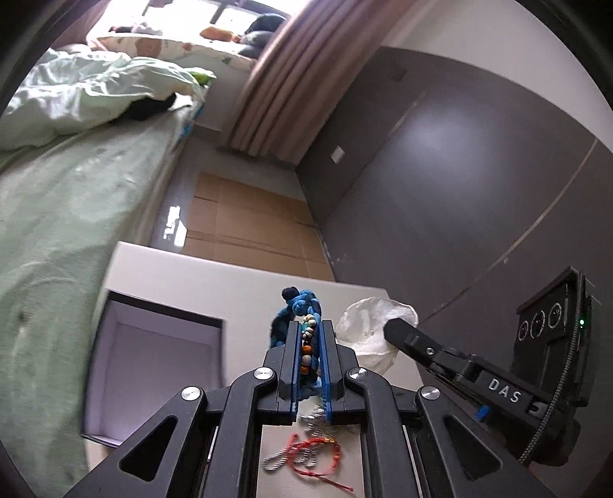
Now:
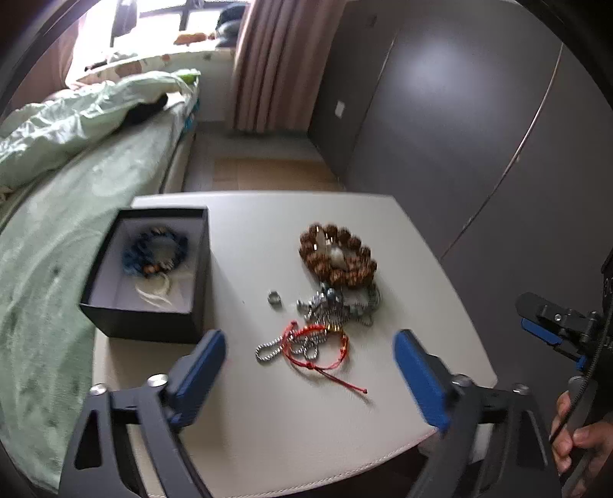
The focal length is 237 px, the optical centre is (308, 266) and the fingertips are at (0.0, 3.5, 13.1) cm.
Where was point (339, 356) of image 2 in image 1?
[332, 463]
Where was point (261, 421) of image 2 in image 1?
out of view
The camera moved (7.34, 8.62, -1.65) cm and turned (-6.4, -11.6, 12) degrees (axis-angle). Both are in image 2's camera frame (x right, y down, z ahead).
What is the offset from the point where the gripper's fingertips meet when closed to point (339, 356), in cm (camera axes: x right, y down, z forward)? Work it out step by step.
In image 1: (332, 463)
Lens distortion: too large to triangulate
Estimated depth ≈ 20.7 cm
Right of the camera ≈ 2.9 cm
Down from the camera ≈ 8.3 cm
Offset = (right, down, depth) - fingertips = (2.9, 8.3, 20.7) - (0.0, 3.5, 13.1) = (2.9, 4.8, 7.6) cm
Would closing now pinch that exact spot? no
